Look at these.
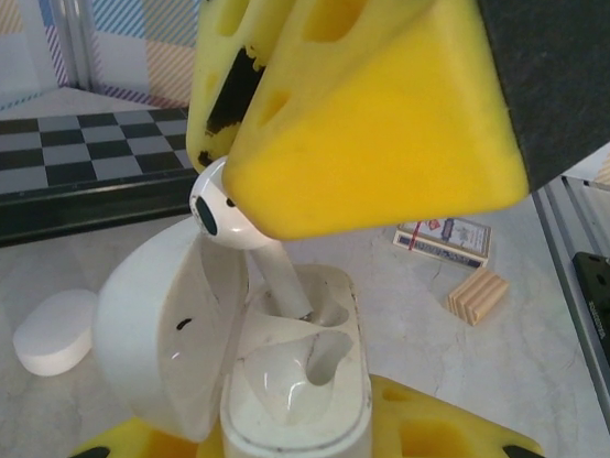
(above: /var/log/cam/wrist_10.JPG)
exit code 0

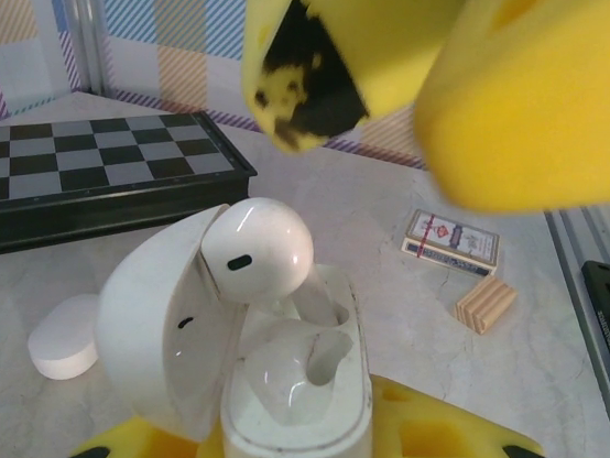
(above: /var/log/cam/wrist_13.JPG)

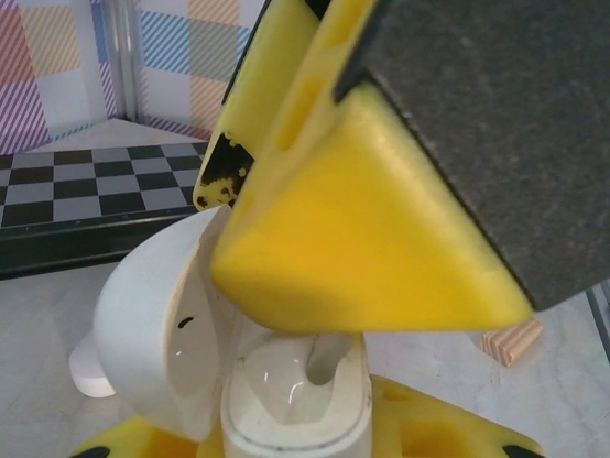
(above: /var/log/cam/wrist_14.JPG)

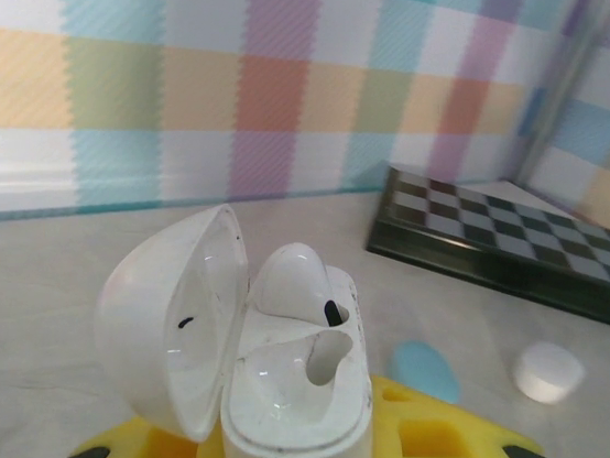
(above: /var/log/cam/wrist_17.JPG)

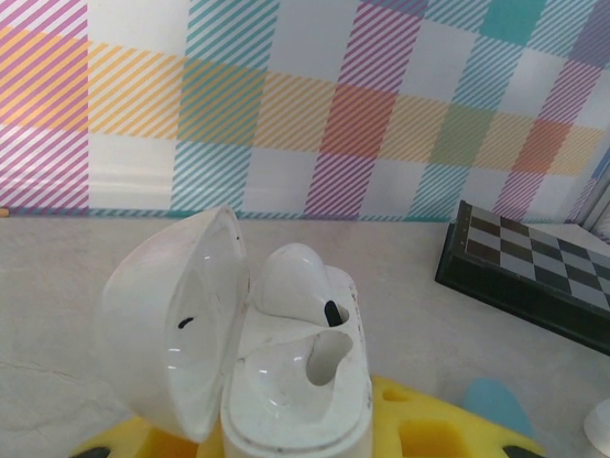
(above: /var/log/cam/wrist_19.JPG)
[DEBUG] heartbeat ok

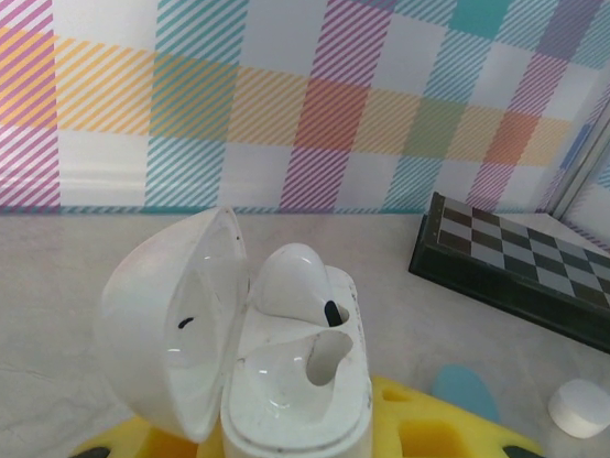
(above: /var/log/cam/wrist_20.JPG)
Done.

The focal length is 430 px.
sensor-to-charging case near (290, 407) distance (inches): 2.2
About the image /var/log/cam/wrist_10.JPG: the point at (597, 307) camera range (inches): 14.7
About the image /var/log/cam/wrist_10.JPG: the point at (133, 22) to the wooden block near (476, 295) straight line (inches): 25.5
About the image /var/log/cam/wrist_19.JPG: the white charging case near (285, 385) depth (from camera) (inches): 2.3
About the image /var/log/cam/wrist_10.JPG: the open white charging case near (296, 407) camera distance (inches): 2.2
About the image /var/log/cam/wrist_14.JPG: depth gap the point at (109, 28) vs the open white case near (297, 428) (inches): 25.7
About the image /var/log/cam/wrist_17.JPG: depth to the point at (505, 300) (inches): 18.0
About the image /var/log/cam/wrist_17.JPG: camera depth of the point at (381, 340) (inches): 14.4
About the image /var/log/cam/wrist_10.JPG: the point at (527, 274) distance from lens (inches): 16.3
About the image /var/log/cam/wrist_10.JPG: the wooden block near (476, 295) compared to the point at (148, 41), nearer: wooden block near (476, 295)
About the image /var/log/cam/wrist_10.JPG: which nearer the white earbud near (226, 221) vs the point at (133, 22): white earbud near (226, 221)
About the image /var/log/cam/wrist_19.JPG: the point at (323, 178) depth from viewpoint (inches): 22.5
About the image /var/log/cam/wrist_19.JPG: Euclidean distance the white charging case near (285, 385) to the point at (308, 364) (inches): 0.3
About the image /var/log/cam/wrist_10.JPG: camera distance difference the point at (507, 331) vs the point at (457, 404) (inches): 2.5
